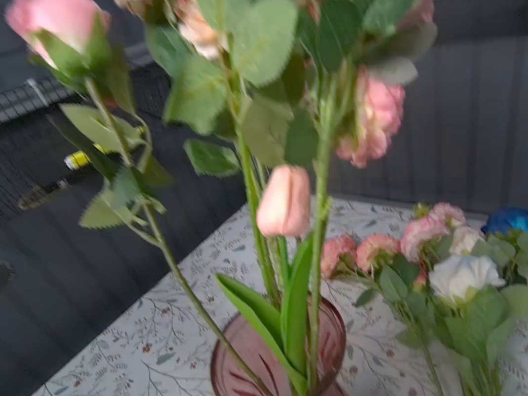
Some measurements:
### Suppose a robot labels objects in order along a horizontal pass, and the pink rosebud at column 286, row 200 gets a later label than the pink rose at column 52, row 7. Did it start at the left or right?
left

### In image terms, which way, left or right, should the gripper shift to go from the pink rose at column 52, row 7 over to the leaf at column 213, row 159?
right

